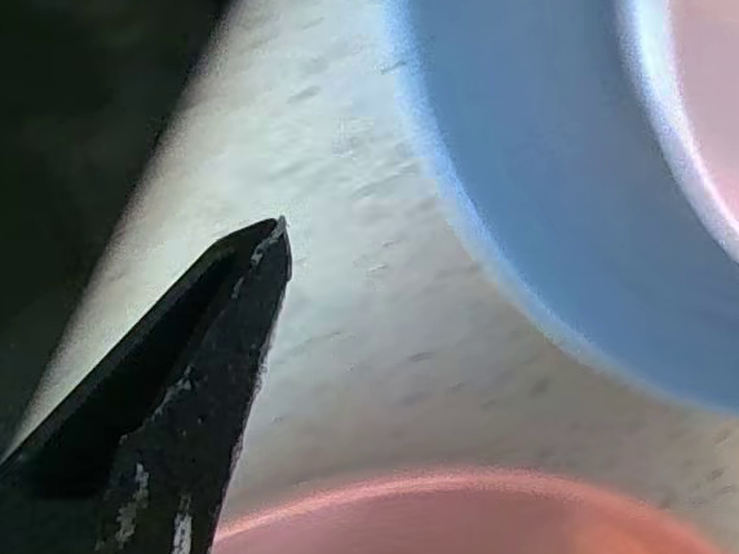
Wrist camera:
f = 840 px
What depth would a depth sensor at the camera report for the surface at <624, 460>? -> 0.191 m.
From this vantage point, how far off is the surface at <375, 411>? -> 0.179 m.
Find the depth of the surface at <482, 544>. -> 0.186 m.
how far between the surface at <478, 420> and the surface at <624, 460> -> 0.039 m.
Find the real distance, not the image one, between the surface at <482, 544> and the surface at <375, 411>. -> 0.040 m.
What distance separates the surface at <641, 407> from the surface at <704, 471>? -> 0.027 m.
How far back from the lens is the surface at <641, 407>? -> 0.188 m.
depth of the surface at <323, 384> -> 0.175 m.
